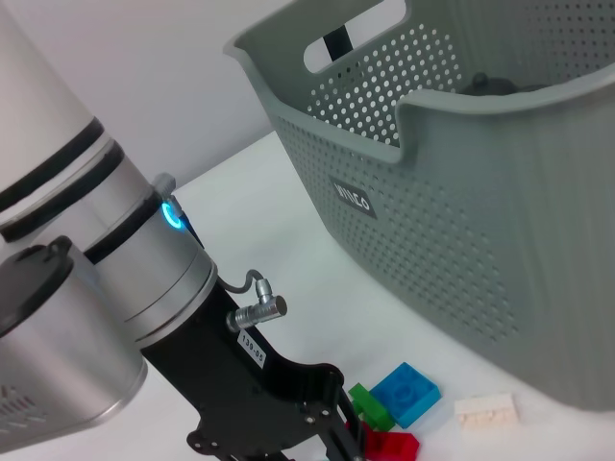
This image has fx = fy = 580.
Query: When you look at this picture and think about how far things are from the camera, which would you say is nearer, pixel x=330, y=108 or the blue block at pixel x=405, y=394?
Result: blue block at pixel x=405, y=394
Query: Checking: how far is the bin at pixel x=461, y=241 from my camera right now? (in inches) A rough figure will do. Number only.
Result: 11
Query: depth of the red block at pixel x=389, y=445
(in inches) A rough figure will do. Number only.
Result: 13
